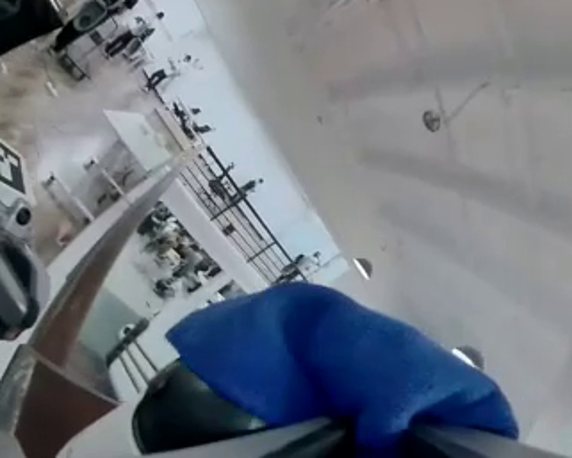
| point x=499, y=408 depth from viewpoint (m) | 0.06 |
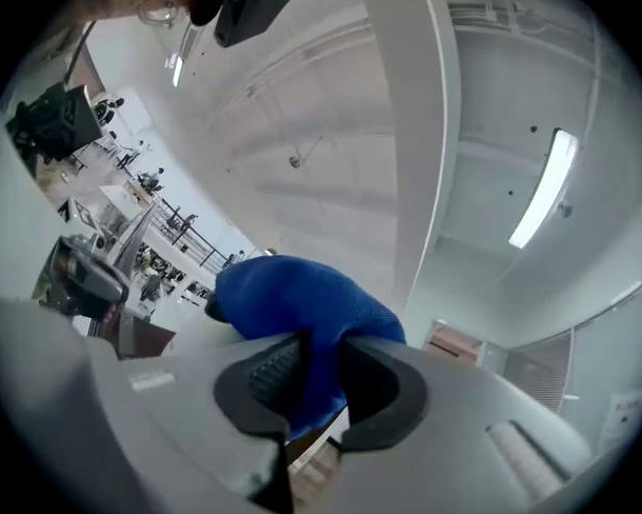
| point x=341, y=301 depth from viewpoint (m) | 0.10 |
